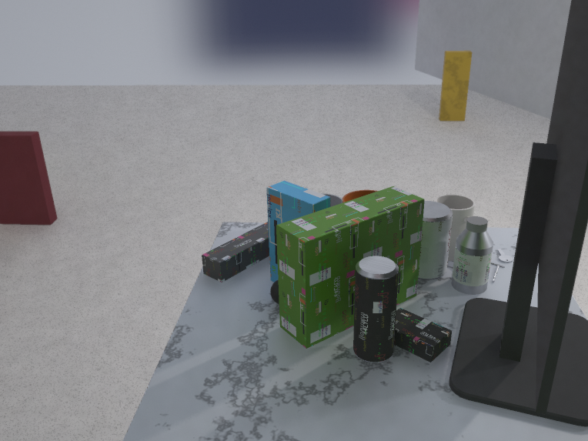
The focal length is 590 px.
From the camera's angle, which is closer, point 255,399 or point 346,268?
point 255,399

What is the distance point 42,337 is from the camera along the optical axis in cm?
199.2

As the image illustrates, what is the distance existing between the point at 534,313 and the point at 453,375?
0.639ft

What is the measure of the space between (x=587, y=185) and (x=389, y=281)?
0.337m

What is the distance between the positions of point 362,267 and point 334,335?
0.144m

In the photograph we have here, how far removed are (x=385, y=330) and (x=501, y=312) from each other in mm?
208

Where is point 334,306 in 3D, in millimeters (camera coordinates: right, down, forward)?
(55, 117, 793)

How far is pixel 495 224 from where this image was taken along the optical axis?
8.858ft

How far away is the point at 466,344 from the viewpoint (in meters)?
0.776

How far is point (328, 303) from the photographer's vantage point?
2.571ft

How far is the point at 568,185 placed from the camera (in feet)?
1.600

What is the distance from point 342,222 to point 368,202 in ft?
0.247

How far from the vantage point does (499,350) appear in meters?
0.763

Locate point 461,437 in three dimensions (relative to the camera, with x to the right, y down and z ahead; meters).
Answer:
(0.184, 0.239, 0.645)

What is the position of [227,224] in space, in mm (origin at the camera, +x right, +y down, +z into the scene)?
(-130, 8, 1142)

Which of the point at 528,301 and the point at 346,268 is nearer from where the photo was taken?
the point at 528,301

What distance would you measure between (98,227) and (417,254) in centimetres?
219.3

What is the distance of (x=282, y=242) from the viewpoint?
2.501 ft

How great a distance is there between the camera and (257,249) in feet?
3.258

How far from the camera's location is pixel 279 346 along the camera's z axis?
0.795 m
